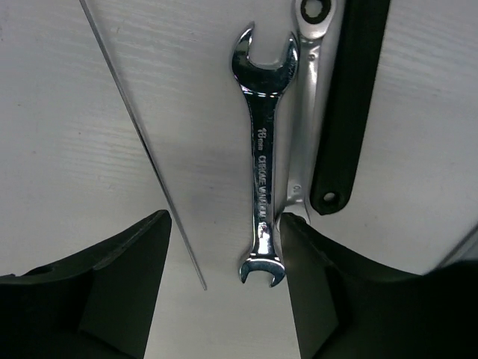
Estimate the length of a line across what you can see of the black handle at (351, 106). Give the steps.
Real size ≈ 2.1 cm
Edges: (327, 102), (368, 110)
Apparent size = √((368 − 327)² + (110 − 102)²) = 42 px
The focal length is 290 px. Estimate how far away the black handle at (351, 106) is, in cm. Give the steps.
Distance = focal length × real size ÷ apparent size = 290 × 2.1 ÷ 42 = 14.5 cm
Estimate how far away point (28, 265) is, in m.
0.205
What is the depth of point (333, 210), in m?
0.181
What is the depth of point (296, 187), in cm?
17.4
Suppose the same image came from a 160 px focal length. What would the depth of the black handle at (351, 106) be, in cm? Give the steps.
Distance = focal length × real size ÷ apparent size = 160 × 2.1 ÷ 42 = 8.0 cm
